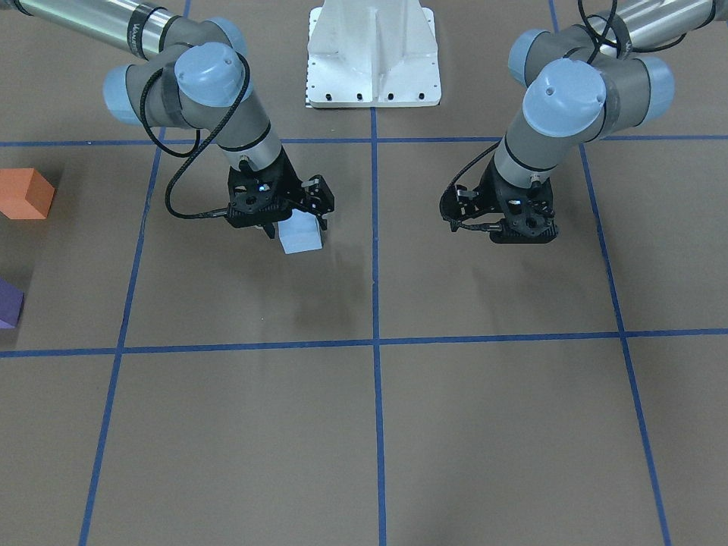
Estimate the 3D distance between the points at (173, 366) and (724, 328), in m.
0.896
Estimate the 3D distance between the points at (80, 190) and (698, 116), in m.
1.191
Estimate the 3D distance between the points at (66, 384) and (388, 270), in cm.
51.8
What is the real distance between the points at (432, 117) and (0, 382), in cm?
84.5
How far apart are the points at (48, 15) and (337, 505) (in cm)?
79.8
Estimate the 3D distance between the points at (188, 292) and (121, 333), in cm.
11.5
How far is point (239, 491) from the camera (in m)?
0.734
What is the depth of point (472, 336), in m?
0.845
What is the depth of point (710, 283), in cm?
90.8
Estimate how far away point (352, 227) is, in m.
0.924
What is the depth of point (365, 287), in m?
0.876
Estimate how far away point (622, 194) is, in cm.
97.2
